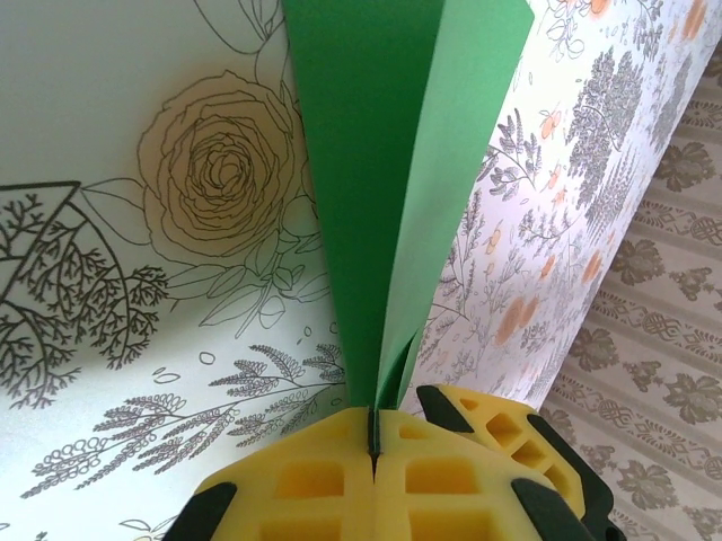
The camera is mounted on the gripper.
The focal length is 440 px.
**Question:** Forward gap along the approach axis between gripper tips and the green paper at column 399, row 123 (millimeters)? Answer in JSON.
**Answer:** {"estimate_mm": 35}

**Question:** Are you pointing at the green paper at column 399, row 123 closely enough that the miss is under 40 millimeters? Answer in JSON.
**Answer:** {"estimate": false}

